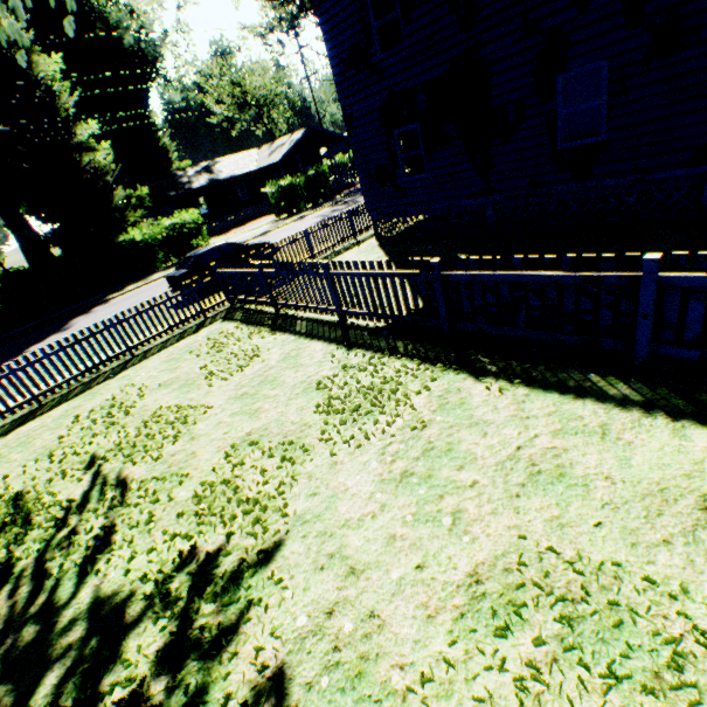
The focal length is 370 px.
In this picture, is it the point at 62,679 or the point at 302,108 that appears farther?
the point at 302,108

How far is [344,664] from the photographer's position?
9.69 ft

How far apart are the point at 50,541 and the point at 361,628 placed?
474 cm

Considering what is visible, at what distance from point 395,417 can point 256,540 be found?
2.40 m

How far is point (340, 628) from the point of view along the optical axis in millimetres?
3192

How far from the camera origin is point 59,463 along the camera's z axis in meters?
6.88

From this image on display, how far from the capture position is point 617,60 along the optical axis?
26.5ft

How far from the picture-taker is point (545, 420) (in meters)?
4.58

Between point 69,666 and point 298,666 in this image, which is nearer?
point 298,666

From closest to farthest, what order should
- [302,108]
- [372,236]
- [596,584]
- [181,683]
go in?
[596,584]
[181,683]
[372,236]
[302,108]

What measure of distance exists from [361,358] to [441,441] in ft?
9.27

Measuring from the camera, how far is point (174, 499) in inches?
204

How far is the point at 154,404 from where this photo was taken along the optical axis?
26.1ft

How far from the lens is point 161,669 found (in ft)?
10.7

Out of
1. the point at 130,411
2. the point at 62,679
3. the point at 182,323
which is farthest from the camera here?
the point at 182,323

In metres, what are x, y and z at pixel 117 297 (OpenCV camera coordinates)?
(-13.51, -3.20, 21.34)

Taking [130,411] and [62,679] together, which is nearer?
[62,679]

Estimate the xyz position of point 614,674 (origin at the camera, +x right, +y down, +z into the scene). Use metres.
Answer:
(1.72, 2.13, 2.46)

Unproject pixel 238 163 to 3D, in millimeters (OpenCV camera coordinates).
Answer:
(-13033, -21605, 42610)

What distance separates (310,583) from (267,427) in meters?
2.87

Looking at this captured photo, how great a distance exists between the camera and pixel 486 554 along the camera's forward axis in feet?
11.1

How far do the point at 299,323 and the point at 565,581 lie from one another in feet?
25.8

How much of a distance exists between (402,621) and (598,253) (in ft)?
27.9
